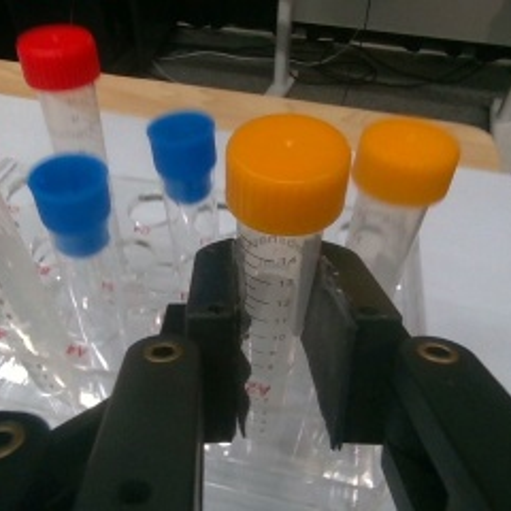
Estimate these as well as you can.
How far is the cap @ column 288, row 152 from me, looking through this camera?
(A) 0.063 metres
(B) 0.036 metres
(A)
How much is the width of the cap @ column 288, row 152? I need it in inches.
0.6 inches
